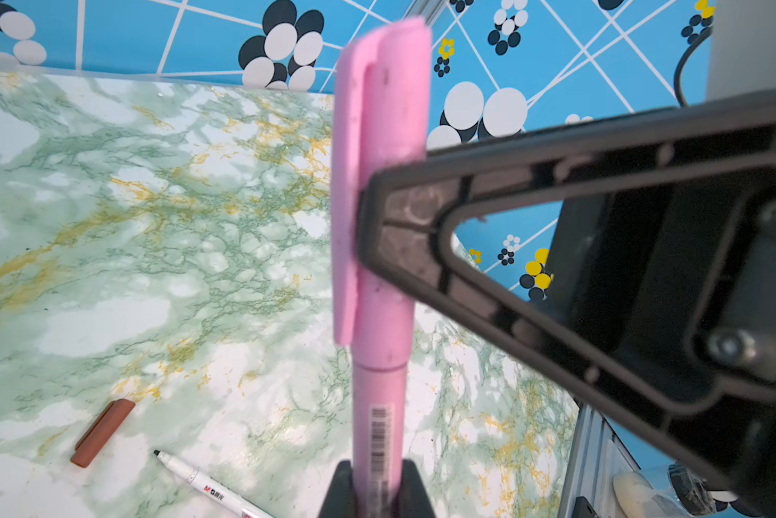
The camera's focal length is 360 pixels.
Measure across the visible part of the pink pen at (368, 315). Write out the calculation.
Physical size: about 1.5 cm
Opposite edges: (334, 314), (413, 317)
Size in pixels = sqrt((413 - 334)^2 + (317 - 314)^2) = 79 px
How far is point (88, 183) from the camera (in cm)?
31.5
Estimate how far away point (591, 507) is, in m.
0.508
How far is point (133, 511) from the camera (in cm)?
23.2
